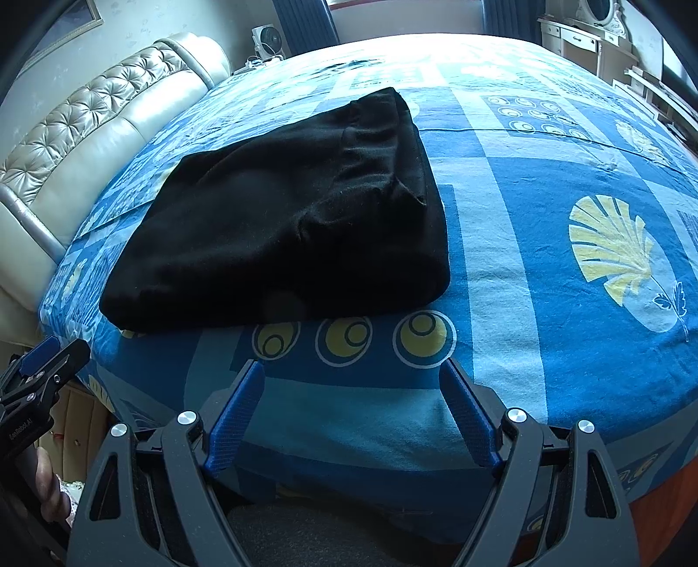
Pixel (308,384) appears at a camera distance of 134mm.
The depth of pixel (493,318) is 127mm.
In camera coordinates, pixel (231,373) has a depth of 147mm.
